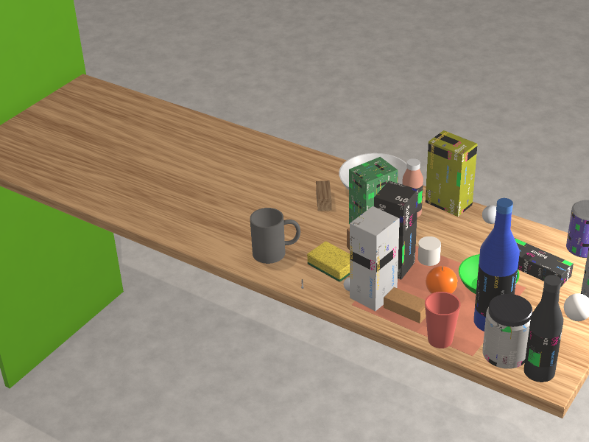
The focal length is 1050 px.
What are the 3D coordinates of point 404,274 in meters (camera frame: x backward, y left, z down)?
(-2.288, -0.240, 0.116)

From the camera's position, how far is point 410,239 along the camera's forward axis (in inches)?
88.79

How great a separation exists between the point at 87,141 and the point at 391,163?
0.808m

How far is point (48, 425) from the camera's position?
3.111m

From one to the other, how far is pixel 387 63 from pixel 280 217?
2.626m

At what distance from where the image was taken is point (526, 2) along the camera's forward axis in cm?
527.6

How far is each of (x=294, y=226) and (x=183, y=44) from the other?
2.776 meters

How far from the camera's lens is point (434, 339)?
2096 mm

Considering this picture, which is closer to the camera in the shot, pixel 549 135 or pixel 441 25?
pixel 549 135

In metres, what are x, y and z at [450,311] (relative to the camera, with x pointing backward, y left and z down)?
(-2.107, -0.312, 0.181)

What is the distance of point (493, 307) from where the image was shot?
2013 mm

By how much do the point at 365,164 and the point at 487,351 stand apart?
540 mm

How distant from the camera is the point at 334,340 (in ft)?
11.026

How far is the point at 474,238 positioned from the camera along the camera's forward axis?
7.841ft

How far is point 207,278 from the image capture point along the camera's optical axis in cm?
362.8

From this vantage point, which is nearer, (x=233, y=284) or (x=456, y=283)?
(x=456, y=283)

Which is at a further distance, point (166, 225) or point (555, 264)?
point (166, 225)
